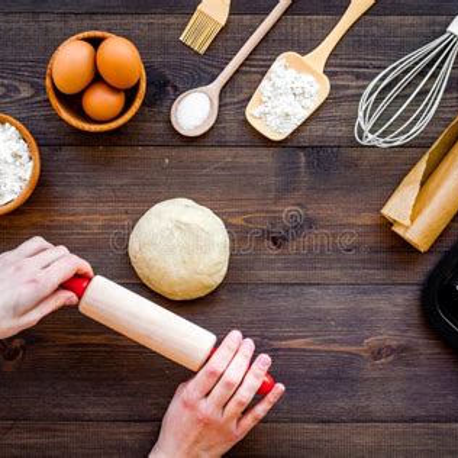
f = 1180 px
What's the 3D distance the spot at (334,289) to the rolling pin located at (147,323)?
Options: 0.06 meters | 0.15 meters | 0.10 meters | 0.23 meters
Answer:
0.23 meters
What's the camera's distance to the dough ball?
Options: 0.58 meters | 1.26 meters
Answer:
1.26 meters
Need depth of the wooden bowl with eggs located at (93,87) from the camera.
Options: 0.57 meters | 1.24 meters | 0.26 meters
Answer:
1.24 meters
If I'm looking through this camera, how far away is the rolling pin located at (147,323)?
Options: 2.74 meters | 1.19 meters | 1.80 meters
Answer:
1.19 meters
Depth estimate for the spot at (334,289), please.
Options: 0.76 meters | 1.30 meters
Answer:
1.30 meters
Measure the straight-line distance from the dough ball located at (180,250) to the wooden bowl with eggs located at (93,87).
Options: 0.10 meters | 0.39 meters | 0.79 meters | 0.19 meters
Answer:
0.19 meters
